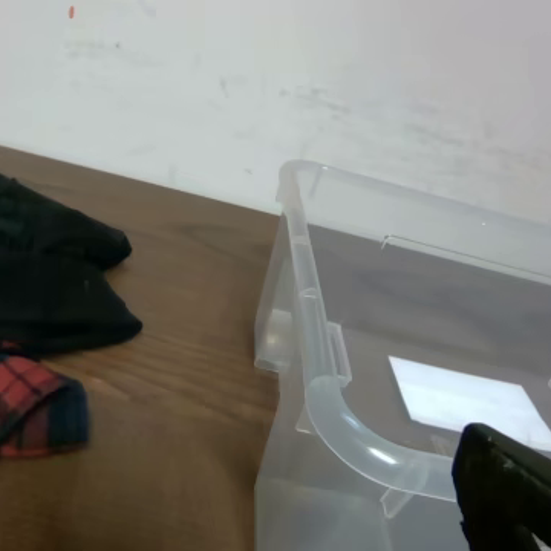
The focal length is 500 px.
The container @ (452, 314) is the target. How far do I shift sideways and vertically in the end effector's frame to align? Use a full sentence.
The sideways and vertical offset from the gripper's axis to the container @ (452, 314) is 20.4 cm to the right and 14.0 cm down.
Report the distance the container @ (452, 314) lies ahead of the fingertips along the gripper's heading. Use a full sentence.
Along the tool axis, the container @ (452, 314) sits beyond the tool tip by 29.1 cm.
